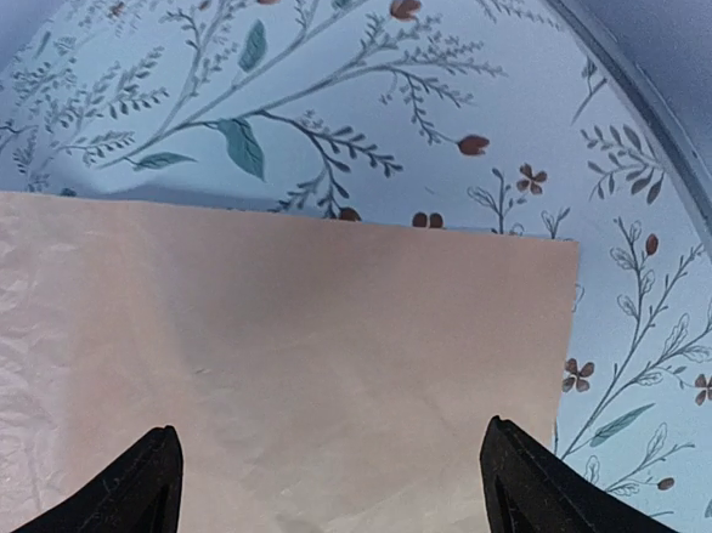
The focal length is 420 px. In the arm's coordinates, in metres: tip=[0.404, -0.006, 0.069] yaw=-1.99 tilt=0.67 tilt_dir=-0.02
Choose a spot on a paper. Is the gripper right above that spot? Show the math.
Paper: pixel (329, 363)
Spot straight below the gripper: (376, 402)
Gap right in the image ≈ -0.019 m
Gap up in the image ≈ 0.015 m
Image right, in the arm's axes = (cos(yaw), sin(yaw)) = (cos(-1.99), sin(-1.99)) = (-0.407, -0.913)
Image up, in the arm's axes = (-sin(yaw), cos(yaw)) = (0.913, -0.407)
Move = gap right × image right + gap up × image up = -0.019 × (-0.407, -0.913) + 0.015 × (0.913, -0.407) = (0.021, 0.011) m
Target = tip + move = (0.404, -0.006) + (0.021, 0.011) = (0.425, 0.005) m
Distance to move = √(0.021² + 0.011²) = 0.024 m
Lined up (within 0.02 m)? 0.024 ≥ 0.02, so no
